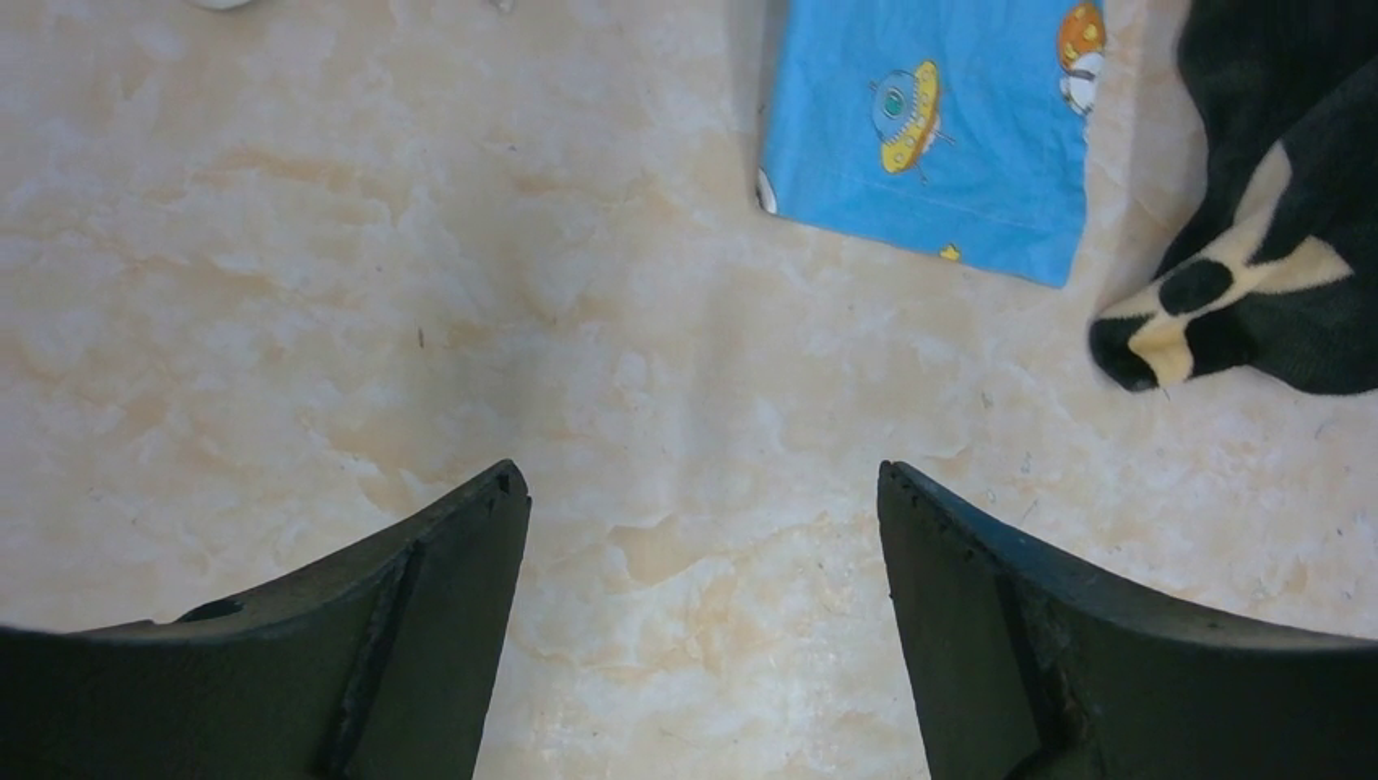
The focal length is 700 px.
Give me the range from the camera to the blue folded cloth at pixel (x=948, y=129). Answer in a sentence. The blue folded cloth at pixel (x=948, y=129) sits 34.2 cm from the camera.
